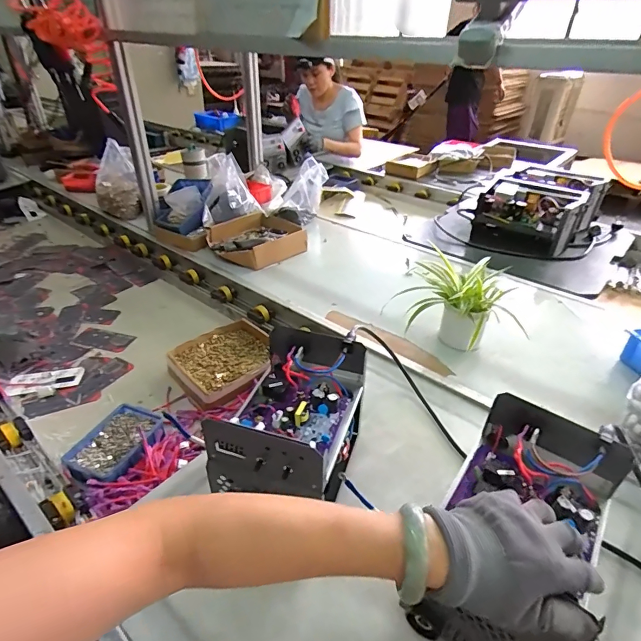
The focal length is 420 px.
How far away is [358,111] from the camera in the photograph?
217.7cm

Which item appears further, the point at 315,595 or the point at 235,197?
the point at 235,197

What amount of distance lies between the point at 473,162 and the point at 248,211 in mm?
1297

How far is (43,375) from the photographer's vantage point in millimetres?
950

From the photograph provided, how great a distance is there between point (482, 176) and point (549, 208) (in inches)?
33.80

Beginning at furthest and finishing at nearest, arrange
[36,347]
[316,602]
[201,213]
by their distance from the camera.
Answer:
[201,213], [36,347], [316,602]

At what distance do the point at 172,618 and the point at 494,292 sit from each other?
78.5 centimetres

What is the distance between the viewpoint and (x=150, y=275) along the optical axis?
1.331m

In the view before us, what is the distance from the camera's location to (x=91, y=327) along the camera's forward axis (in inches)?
44.23

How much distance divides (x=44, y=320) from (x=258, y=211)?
28.36 inches

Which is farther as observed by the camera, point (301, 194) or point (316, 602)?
point (301, 194)

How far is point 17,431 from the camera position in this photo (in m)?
0.752

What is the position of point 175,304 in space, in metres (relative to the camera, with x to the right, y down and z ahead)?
(-0.422, -0.047, 1.223)

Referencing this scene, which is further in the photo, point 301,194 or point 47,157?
point 47,157

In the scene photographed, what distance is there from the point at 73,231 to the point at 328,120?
1403 mm

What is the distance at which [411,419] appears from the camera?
73.9cm

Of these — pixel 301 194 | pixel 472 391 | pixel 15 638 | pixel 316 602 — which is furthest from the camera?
pixel 301 194

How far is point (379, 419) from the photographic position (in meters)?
0.738

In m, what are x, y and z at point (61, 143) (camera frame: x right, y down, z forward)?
(-1.305, -0.895, 2.120)

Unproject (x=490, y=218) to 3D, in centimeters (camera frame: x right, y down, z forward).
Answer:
(54.7, -32.6, 134.8)

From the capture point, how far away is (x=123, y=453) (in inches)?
28.66

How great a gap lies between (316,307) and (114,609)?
32.44 inches

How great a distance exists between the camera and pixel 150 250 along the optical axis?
1383 mm
